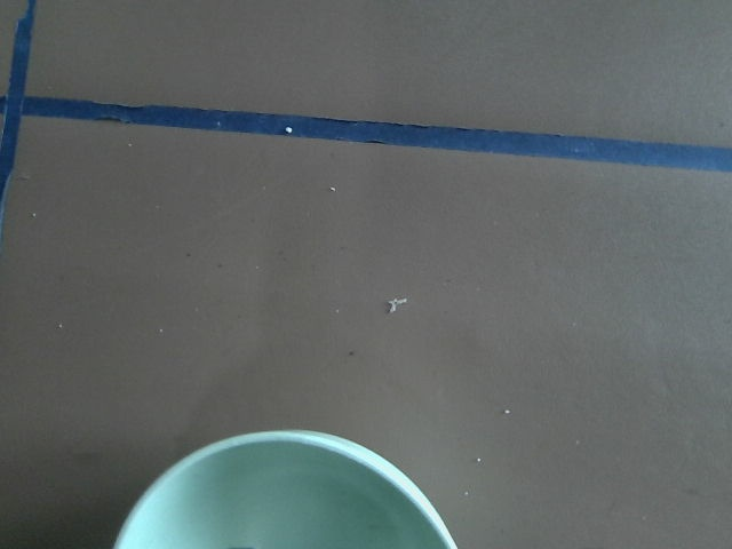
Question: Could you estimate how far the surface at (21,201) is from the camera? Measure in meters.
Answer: 0.264 m

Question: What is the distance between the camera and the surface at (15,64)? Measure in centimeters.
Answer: 26.6 cm

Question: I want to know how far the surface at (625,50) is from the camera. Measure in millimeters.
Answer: 225 mm

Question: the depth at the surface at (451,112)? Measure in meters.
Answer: 0.235 m

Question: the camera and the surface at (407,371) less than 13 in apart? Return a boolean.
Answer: True

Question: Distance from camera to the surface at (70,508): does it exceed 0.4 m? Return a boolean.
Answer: False

